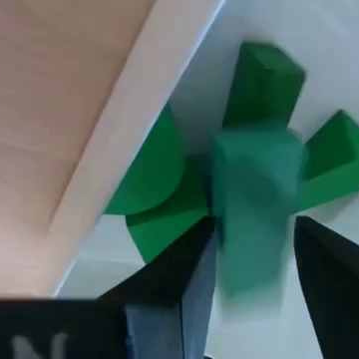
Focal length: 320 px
<question>How far off is the blurred green block at x=251, y=210 from the hand's fingertips?</question>
<answer>Estimated at 0.5 inches.</answer>
